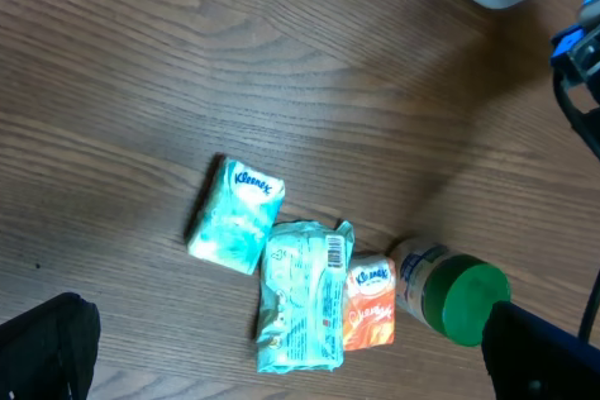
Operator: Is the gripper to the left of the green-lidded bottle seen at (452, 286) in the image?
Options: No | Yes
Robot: Yes
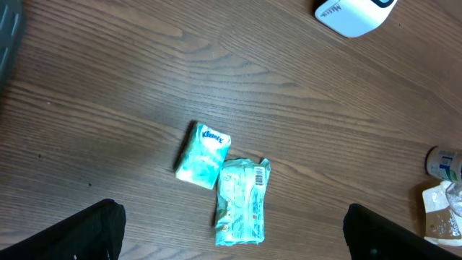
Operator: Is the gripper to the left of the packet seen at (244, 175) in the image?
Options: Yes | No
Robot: Yes
